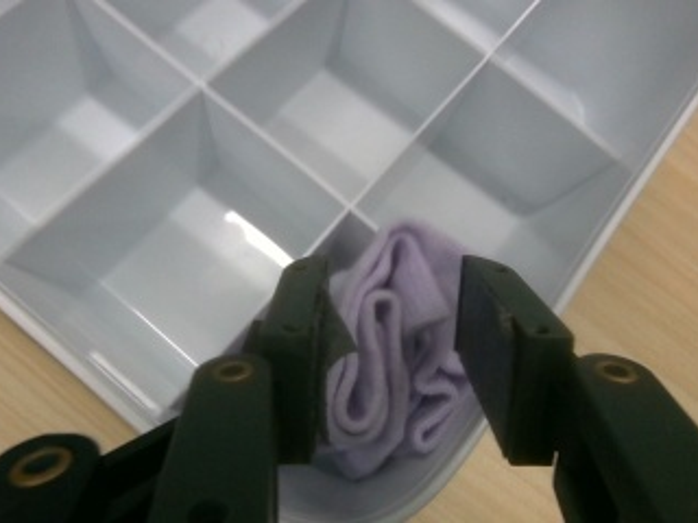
At what distance from the camera does the folded lilac cloth at pixel 402,360 appear (cm)? Number only.
13.5
Is the point at 256,68 or is the point at 81,212 the farther one from the camera?
point at 256,68
Measure how far the point at 694,349 and the folded lilac cloth at pixel 402,360 are from each other. I need it in cm. Number only.
16.4
distance camera the point at 319,70
I need it in cm. Number only.
21.5
